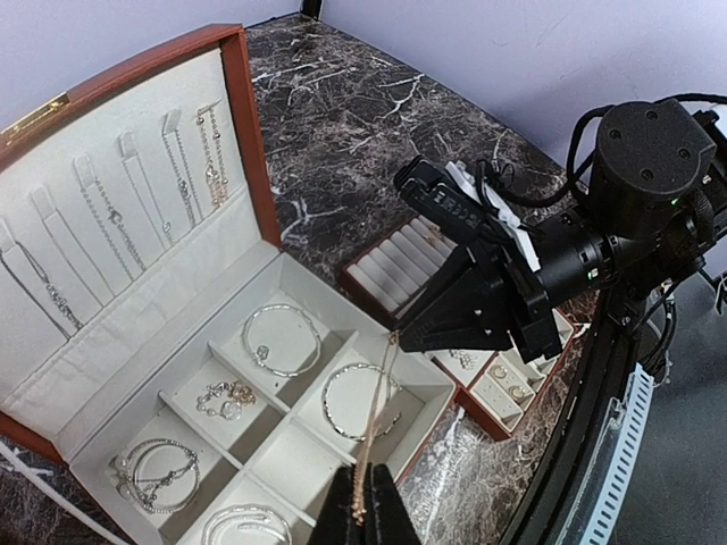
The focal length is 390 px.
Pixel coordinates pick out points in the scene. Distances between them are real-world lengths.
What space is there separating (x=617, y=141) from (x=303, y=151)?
0.353m

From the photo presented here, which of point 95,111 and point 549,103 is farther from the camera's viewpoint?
point 549,103

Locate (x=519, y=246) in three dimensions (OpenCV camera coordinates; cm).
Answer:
(9.6, -1.6, 21.1)

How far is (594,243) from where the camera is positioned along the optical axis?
0.211 metres

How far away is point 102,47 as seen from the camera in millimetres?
414

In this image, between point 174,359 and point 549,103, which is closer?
point 174,359

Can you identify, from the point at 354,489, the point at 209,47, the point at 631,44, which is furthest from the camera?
the point at 631,44

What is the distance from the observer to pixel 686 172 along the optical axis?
135 mm

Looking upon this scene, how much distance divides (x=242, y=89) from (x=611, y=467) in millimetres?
471

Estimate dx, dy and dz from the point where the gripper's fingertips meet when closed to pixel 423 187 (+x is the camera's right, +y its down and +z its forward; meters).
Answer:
(0.033, -0.098, 0.100)

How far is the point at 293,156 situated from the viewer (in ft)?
1.430

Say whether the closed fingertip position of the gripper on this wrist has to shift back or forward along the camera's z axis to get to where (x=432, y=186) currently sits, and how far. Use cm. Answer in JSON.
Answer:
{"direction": "forward", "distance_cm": 10.0}

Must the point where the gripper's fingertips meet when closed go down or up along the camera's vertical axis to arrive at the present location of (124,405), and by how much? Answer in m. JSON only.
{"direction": "down", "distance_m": 0.031}

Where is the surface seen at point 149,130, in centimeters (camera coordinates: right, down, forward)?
(-10.4, -7.3, 17.1)

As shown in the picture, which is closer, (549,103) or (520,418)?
(520,418)

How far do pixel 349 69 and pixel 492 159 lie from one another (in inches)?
10.47

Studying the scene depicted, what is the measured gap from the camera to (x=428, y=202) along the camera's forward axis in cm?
19.6

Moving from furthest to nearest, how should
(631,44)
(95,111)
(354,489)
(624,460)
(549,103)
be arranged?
(549,103) → (631,44) → (624,460) → (95,111) → (354,489)

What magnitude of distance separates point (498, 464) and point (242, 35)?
37.2 cm

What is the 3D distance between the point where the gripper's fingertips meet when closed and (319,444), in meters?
0.205

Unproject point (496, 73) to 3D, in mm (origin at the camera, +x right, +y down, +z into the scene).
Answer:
(256, -359, 602)

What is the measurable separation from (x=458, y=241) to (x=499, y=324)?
0.067 metres

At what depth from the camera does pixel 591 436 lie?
331mm

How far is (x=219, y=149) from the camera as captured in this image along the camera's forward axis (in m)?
0.217

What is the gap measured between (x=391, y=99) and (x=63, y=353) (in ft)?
1.732

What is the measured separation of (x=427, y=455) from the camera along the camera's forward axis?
296 millimetres

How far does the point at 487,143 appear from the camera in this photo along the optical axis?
1.776 feet
